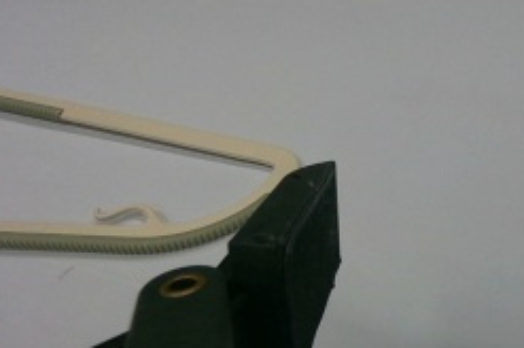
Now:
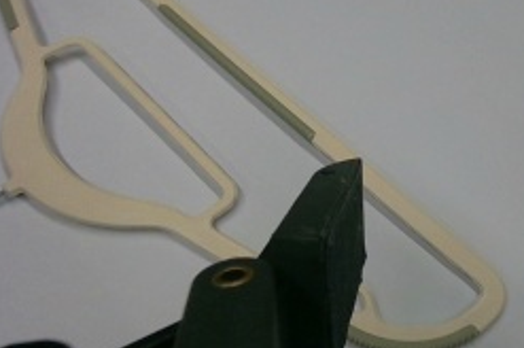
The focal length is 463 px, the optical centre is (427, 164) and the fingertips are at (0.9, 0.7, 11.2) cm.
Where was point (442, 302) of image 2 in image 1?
[232, 189]
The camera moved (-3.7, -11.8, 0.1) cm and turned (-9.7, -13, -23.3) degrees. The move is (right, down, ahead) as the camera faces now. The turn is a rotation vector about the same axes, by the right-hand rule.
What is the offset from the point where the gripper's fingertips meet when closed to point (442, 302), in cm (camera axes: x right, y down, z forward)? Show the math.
Same point in image 1: (232, 189)
Lens distortion: small
Corrected for the turn = (232, 189) rotated by (9.7, 13, 23.3) degrees = (363, 58)
Shift in y = 58 - 302 = -244 px
Pixels from centre = 58 - 164 = -106 px
Depth = (focal length * move down - pixels from centre * move ahead) / shift = (463 * (-11.8) - (-106) * 0.1) / (-244) = (-5463.4 - (-10.6)) / (-244) = -5452.8 / (-244) = 22.3 cm
Right of the camera = (x - centre x) * depth / focal length = (442 - 427) * 22.3 / 463 = 0.7 cm
Down from the camera = (y - centre y) * depth / focal length = (302 - 164) * 22.3 / 463 = 6.6 cm
From the fingertips = (right, down, depth) - fingertips = (0.7, 6.6, 22.3) - (0.9, 0.7, 11.2) = (-0.2, 5.9, 11.1) cm
If I closed now, would that point be between the fingertips? no
